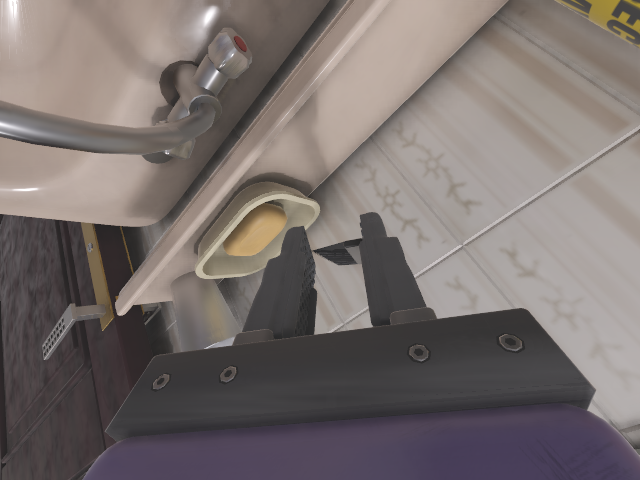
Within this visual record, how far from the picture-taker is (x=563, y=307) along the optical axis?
211 millimetres

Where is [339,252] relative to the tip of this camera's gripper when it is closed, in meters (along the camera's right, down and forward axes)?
(0.003, 0.007, 0.012)

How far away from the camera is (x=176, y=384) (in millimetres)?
64

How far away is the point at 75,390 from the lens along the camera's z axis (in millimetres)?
475

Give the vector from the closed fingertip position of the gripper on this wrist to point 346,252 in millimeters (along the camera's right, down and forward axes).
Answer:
(7, 7, 12)

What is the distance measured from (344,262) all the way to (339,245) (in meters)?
0.101

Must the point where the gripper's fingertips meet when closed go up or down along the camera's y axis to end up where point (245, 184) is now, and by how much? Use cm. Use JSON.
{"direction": "up", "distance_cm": 5.5}

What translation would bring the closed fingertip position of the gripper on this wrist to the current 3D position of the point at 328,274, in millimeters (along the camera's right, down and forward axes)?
(1, 41, 171)

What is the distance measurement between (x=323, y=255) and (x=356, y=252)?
2.1cm

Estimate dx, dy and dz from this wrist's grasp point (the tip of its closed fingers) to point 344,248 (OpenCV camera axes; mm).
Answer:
(4, 4, -8)

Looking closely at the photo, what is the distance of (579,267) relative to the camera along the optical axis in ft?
0.681

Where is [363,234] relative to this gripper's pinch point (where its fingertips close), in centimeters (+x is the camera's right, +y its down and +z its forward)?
(1.1, -0.3, -2.8)

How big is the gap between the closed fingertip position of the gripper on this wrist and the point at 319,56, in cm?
13.9

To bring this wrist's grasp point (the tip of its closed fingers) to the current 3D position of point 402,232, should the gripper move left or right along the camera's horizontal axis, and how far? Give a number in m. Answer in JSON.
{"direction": "right", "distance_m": 0.076}

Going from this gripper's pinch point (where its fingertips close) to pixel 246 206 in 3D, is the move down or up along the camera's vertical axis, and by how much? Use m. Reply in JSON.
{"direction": "up", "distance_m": 0.031}

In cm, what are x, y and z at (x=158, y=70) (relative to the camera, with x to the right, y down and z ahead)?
(-18.7, -19.6, 31.3)

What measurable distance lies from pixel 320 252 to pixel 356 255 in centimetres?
3.8

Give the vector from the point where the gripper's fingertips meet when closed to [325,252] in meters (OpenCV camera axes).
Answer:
(-0.006, 0.007, 0.006)

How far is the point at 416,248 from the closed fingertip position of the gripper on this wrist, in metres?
0.148

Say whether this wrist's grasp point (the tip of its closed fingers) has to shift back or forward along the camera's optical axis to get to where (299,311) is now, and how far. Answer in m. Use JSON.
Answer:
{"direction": "back", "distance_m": 0.047}
